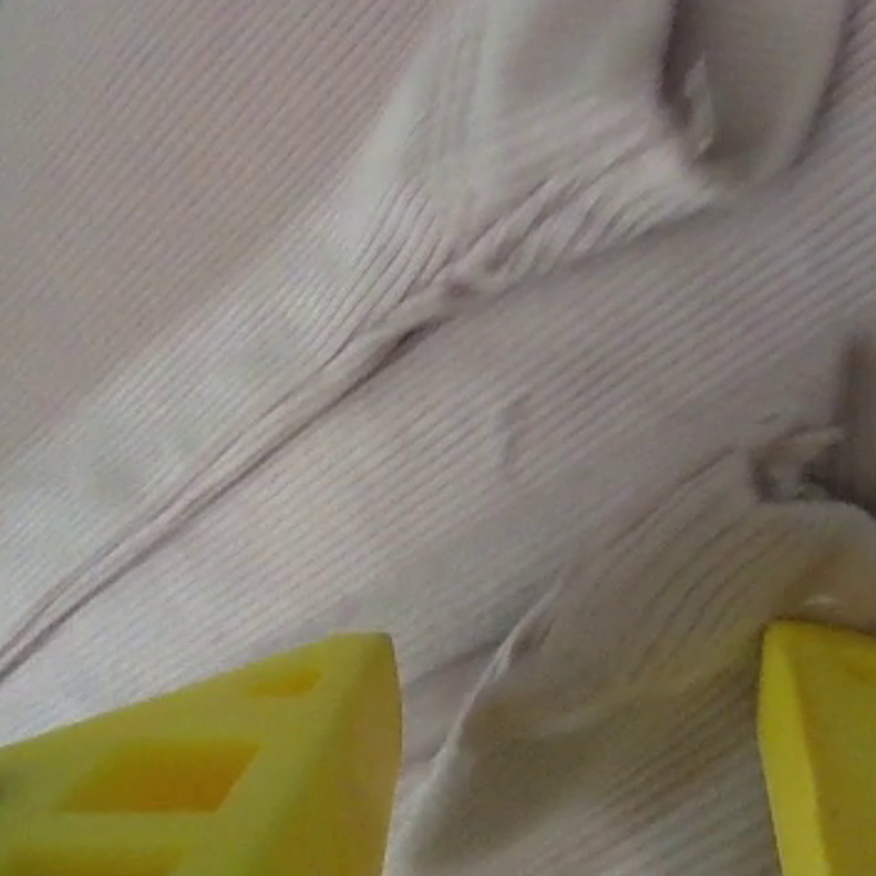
Reaching the striped fabric at (209, 343) means the fingers travel 5 cm to the left, 1 cm up and 4 cm forward.
